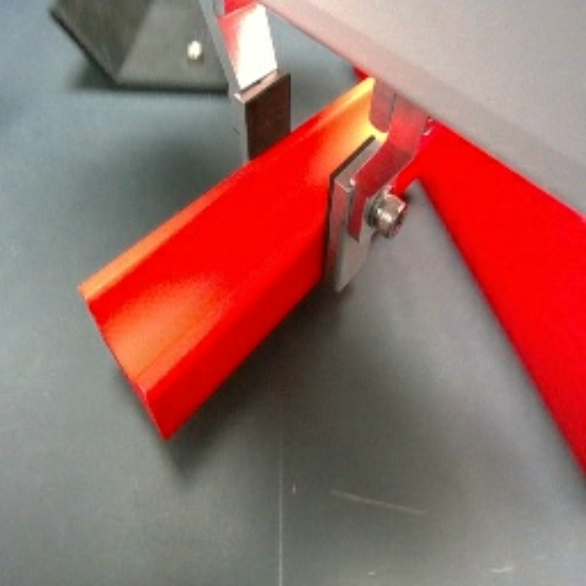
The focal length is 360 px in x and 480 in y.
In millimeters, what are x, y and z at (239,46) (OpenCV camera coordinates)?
(-19, -73, 140)

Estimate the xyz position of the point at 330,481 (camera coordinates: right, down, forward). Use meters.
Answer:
(0.014, 0.046, 0.115)

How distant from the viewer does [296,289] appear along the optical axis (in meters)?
0.139

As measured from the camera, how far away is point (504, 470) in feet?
0.391

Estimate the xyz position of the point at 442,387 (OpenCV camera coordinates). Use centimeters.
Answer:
(5.9, 2.7, 13.3)

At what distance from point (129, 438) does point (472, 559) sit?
0.365 ft

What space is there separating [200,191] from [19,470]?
0.374 ft

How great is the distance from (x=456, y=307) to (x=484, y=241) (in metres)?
0.024

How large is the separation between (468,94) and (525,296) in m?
0.096

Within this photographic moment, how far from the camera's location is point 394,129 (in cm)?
12.0

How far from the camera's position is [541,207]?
0.403 ft

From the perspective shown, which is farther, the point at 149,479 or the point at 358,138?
the point at 358,138

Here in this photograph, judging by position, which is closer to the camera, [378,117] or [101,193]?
[378,117]

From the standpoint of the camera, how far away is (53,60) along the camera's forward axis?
0.783 ft

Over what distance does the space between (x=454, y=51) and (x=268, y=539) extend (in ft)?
0.338

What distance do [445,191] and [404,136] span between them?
0.064m

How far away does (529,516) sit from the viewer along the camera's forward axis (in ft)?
0.369

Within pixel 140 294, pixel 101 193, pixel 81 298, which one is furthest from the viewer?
pixel 101 193

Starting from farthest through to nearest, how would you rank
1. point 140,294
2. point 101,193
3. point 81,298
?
point 101,193, point 81,298, point 140,294

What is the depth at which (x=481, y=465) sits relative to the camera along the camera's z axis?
120 mm

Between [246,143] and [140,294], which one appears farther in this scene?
[246,143]

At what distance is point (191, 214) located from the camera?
0.417ft

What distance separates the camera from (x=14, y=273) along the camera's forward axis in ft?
0.491
